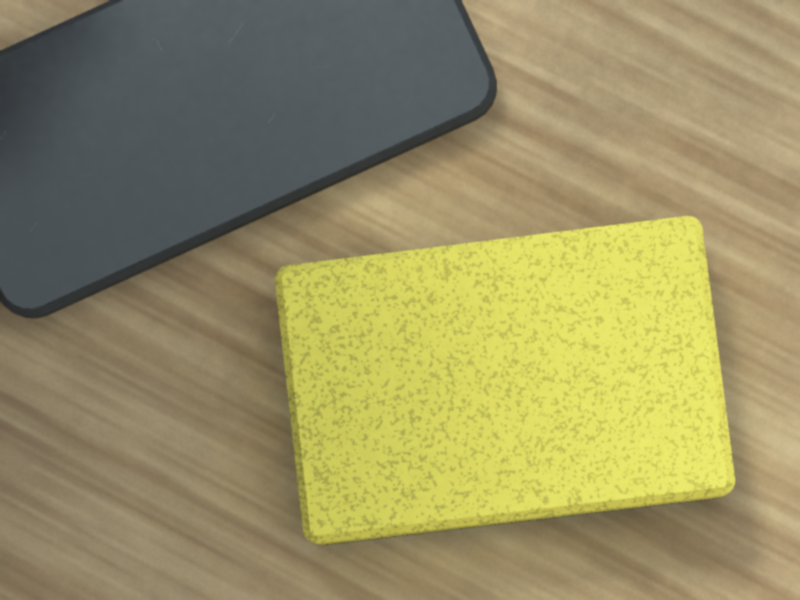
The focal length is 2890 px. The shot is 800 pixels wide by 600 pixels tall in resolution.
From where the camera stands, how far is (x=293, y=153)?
758mm

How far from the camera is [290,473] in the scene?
75.8 centimetres

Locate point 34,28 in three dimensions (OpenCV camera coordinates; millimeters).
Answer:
(-98, -73, 774)

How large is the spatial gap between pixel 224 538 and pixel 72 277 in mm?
79

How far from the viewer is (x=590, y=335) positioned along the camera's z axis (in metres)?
0.73

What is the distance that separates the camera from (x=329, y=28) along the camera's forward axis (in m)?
0.76

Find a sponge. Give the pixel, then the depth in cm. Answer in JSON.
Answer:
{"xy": [504, 381], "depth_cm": 73.2}

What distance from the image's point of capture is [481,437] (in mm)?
730

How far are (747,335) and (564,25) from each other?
0.10 m

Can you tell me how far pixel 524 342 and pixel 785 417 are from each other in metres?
0.07

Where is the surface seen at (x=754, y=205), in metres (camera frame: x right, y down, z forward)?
(0.093, -0.025, 0.758)

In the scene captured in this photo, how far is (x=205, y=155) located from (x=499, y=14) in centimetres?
8.7

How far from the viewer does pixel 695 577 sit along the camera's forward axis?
749mm

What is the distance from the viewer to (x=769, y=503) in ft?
2.46

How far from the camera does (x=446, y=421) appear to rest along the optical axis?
28.79 inches
